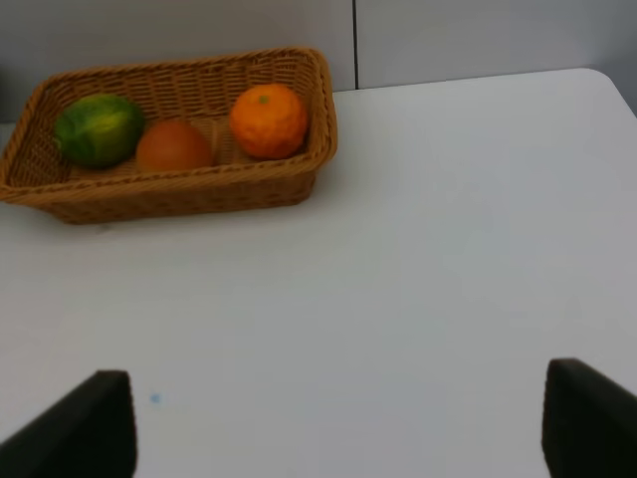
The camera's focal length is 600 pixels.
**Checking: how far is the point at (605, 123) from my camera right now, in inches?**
That's 25 in.

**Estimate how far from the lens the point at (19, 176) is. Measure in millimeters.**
Somewhere near 551 mm.

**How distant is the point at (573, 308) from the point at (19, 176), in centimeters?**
My estimate is 49 cm.

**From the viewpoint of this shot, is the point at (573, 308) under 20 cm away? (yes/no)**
no

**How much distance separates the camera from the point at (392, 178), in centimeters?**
About 59 cm.

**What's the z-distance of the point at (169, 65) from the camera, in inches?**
The point at (169, 65) sits about 25 in away.

